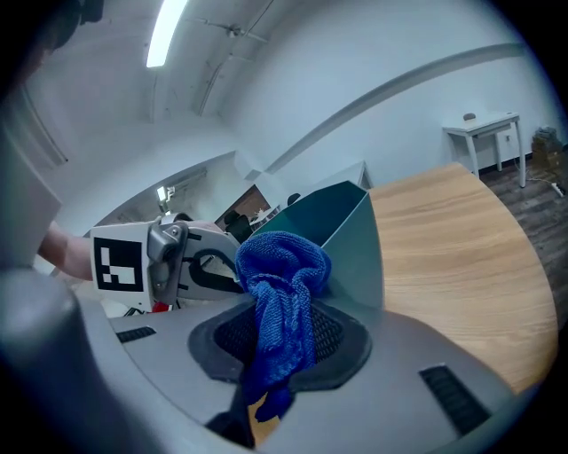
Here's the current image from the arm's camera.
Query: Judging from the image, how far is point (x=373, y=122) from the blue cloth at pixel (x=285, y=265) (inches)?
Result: Close to 85.2 in.
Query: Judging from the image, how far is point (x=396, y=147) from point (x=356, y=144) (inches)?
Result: Close to 21.6 in.
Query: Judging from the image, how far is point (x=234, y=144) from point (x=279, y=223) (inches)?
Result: Close to 110.5 in.
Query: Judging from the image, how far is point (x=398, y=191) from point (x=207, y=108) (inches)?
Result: Close to 127.5 in.
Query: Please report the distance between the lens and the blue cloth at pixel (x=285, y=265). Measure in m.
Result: It's about 0.095 m away.
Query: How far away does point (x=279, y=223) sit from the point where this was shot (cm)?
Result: It's about 28.8 cm away.
